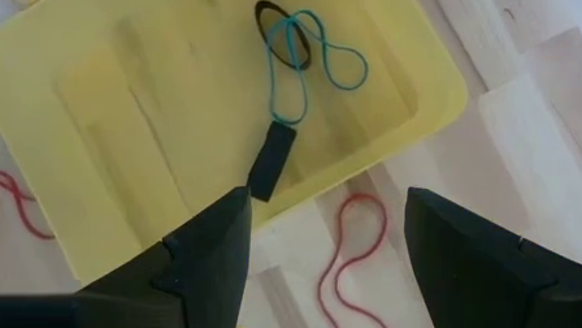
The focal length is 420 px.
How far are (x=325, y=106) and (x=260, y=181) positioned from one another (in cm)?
7.1

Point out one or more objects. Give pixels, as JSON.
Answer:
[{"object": "black band", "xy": [274, 29]}, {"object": "blue band", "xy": [300, 51]}]

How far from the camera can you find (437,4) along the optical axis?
292 mm

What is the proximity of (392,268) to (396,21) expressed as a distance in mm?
176

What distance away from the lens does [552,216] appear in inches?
11.48

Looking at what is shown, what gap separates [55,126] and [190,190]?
11.4cm

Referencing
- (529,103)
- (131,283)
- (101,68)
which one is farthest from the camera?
(101,68)

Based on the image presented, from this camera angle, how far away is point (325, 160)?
0.303 meters

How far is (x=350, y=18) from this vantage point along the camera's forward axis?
297 millimetres

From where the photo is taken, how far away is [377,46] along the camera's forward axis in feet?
0.970

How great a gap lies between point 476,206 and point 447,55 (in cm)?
10.8

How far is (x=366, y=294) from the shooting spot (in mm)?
307

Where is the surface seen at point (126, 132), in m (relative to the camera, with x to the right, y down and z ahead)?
(-0.123, -0.024, 0.316)

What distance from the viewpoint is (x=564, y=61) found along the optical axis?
28.5cm

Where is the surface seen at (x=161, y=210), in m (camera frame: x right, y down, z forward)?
(-0.096, 0.034, 0.317)

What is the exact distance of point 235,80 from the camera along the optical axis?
30.7 centimetres

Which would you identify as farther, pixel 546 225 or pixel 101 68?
pixel 101 68

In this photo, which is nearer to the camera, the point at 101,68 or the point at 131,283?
the point at 131,283
